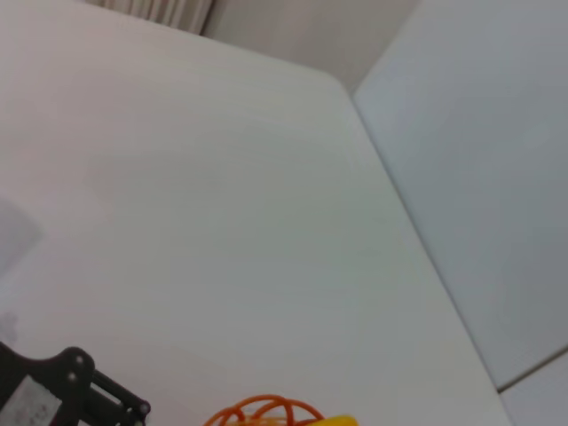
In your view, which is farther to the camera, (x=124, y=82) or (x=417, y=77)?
(x=417, y=77)

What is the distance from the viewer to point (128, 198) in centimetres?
38.6

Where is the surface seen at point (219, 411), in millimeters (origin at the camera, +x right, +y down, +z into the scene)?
(-40, 114, 312)

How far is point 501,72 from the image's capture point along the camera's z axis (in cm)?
47.7

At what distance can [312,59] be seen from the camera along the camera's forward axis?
0.796m

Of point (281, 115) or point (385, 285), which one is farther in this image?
point (281, 115)

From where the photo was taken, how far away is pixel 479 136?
491mm

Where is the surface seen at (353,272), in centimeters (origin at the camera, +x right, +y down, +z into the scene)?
(5.3, 4.9, 44.0)

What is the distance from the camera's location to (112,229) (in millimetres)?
363

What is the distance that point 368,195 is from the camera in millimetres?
522

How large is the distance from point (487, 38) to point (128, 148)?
13.13 inches

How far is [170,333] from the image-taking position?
332 millimetres

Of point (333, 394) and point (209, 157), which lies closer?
point (333, 394)

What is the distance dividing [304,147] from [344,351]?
0.219m

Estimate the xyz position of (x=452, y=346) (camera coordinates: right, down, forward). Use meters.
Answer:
(0.131, 0.107, 0.435)

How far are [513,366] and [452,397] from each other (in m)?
0.070

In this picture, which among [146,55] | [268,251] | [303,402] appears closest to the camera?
[303,402]

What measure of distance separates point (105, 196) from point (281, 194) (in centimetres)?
14.9

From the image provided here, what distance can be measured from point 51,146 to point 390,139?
0.360 metres

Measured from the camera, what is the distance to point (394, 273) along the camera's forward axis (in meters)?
0.462

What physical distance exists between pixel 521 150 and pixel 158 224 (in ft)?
0.980

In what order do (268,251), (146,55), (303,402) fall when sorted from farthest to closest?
1. (146,55)
2. (268,251)
3. (303,402)

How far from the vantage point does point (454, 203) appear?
50.7cm
